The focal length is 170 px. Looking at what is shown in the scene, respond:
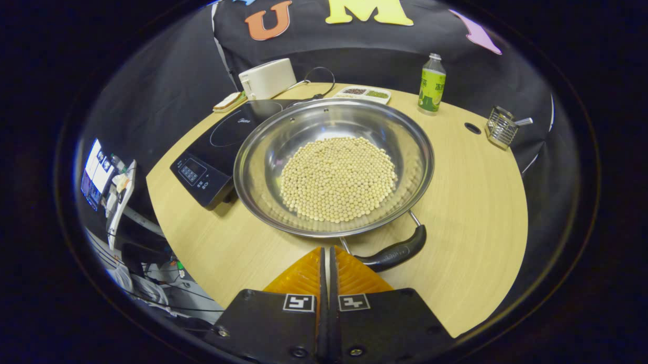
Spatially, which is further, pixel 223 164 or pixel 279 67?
pixel 279 67

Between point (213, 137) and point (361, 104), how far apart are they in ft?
1.147

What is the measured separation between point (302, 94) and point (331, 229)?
557mm

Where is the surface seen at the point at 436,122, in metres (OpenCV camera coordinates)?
(0.298, -0.180, 0.345)

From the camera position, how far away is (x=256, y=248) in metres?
0.215

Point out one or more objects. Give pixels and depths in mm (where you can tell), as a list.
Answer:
- green bottle (432,84): 284 mm
- wire holder (500,127)
- small compartment tray (364,93): 447 mm
- black induction cooktop (219,143): 312 mm
- steel pot (334,122): 295 mm

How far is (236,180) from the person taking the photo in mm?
198

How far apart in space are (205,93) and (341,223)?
991 mm

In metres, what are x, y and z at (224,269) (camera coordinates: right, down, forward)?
(-0.156, 0.153, 0.194)

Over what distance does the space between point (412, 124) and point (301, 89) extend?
1.790 feet

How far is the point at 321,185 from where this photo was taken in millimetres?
249

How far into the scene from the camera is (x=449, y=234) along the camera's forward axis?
7.09 inches

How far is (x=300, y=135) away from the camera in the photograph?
0.978 feet

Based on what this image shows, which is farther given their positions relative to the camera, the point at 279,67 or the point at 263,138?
the point at 279,67

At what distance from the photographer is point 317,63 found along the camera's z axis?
56.8 centimetres

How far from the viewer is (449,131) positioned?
1.045 ft

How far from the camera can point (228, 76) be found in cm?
66.4

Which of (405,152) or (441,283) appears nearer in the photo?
(441,283)
